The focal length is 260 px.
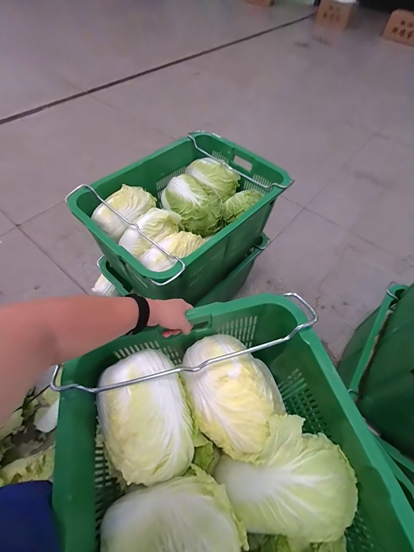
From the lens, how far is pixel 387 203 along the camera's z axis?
1794 mm

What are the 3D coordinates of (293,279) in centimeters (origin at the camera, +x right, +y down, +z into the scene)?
(54.4, 2.1, 161.3)

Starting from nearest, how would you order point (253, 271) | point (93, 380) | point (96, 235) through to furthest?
point (93, 380) → point (96, 235) → point (253, 271)

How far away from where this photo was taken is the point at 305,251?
1.718 metres

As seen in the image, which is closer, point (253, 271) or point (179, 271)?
point (179, 271)

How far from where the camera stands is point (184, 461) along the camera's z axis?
1.547ft

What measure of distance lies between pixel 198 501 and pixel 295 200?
2014 mm

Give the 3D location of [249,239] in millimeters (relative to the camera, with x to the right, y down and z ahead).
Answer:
(179, -153, 1079)

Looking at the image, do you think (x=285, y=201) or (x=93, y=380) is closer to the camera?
(x=93, y=380)

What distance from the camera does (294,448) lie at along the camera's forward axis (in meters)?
0.448

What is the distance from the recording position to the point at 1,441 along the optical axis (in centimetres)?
100.2

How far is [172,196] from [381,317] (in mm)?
990

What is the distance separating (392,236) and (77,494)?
202.8 centimetres

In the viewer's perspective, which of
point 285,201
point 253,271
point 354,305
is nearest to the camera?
point 354,305

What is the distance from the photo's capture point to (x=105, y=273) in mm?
1197

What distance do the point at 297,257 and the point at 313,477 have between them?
1.428 metres

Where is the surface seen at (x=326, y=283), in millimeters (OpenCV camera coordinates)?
(724, 44, 1551)

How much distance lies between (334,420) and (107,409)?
449mm

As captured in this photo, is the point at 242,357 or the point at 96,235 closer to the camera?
the point at 242,357

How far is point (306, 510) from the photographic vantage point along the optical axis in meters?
0.405

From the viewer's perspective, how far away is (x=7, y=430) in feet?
3.252

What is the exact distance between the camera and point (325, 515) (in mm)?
401

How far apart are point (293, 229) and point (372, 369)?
115.1 centimetres
